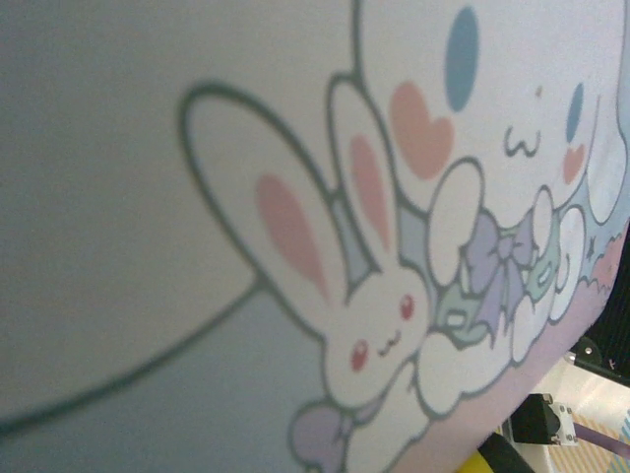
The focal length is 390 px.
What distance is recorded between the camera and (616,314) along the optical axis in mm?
424

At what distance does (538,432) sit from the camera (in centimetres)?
18.8

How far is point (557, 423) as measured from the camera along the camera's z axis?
0.638ft

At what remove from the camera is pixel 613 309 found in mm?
426

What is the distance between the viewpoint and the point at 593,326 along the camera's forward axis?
438mm

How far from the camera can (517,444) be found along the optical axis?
18.6cm
